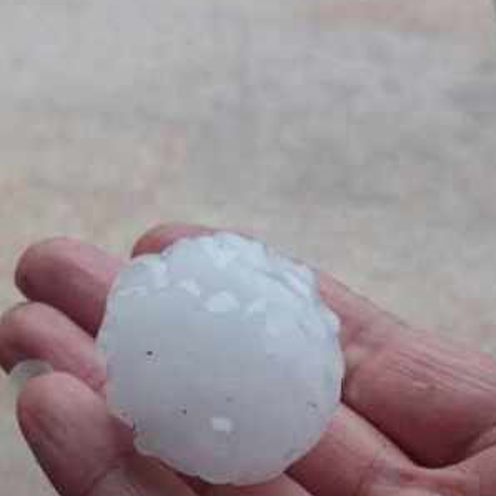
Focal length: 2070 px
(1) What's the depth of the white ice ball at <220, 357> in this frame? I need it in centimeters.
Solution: 36.0 centimeters
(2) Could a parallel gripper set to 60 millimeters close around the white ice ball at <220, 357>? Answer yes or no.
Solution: yes
